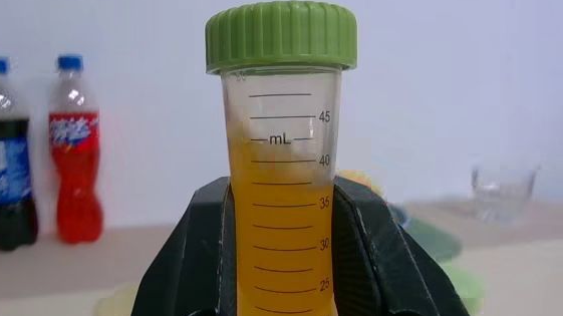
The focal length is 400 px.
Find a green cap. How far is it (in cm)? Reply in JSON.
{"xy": [275, 32], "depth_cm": 7.6}
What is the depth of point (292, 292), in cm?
8.9
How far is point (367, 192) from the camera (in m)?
0.09
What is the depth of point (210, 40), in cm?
8.5
